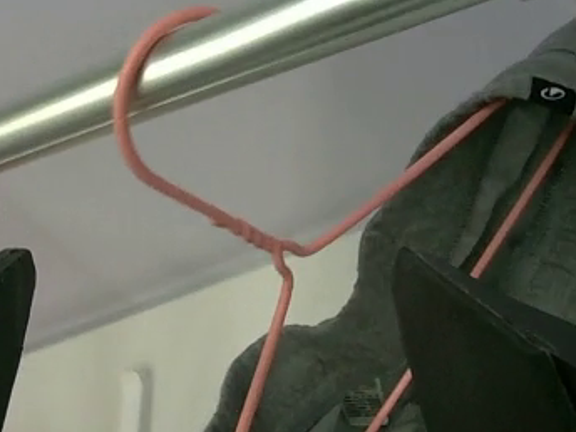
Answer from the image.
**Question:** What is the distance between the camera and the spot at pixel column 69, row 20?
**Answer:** ~558 mm

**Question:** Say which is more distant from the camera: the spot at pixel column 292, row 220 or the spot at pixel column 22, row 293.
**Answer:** the spot at pixel column 292, row 220

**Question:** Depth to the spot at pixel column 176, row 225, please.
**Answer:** ~780 mm

